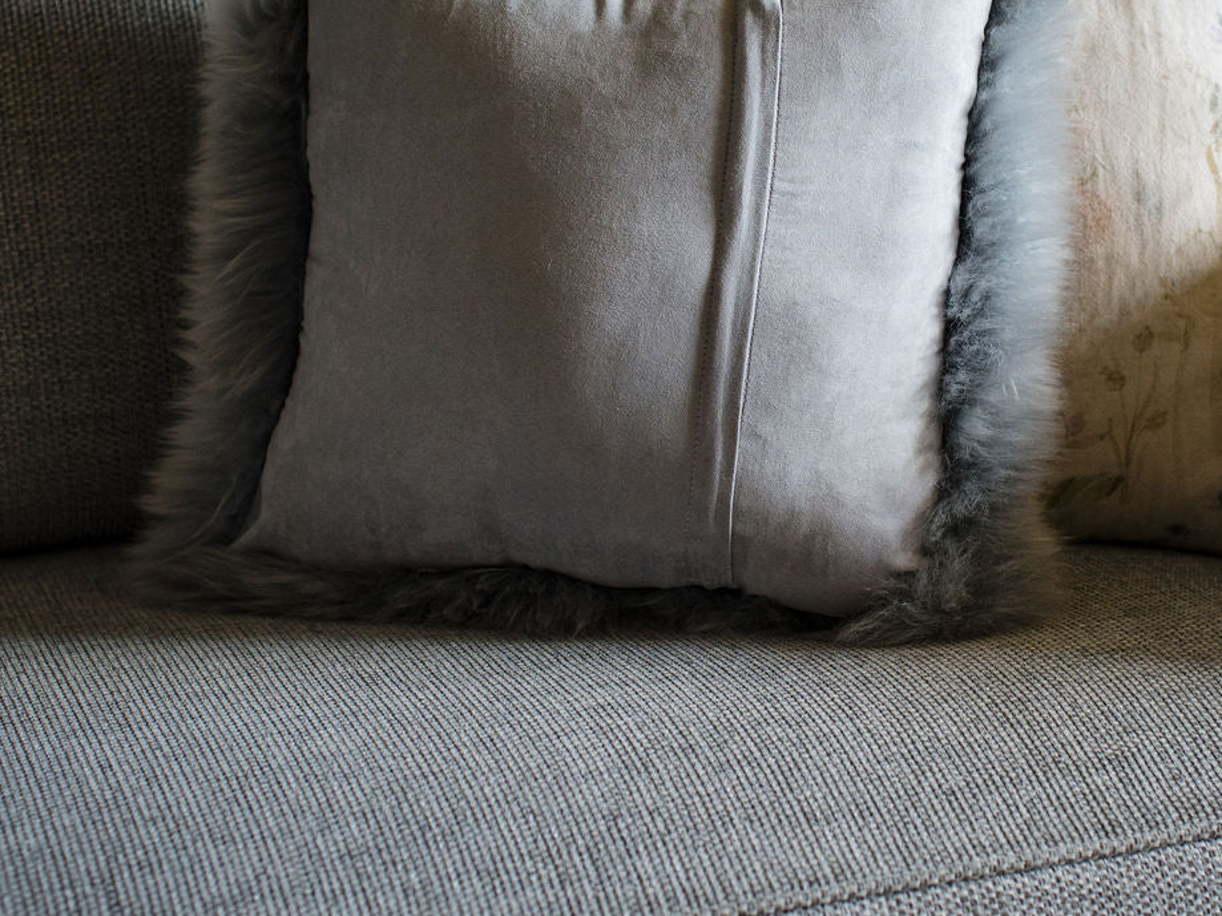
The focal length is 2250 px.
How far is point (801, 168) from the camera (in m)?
1.152
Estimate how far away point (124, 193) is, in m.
1.318
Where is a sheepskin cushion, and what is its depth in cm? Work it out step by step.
Location: (622, 234)
Endpoints: (193, 323), (1059, 145)
Apparent size = √((1059 − 193)² + (323 − 145)²) = 884 px
Physical size ≈ 46.0 cm
Distance = focal length × physical size ÷ apparent size = 2250 × 46.0 ÷ 884 = 117.1 cm
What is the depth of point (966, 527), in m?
1.196
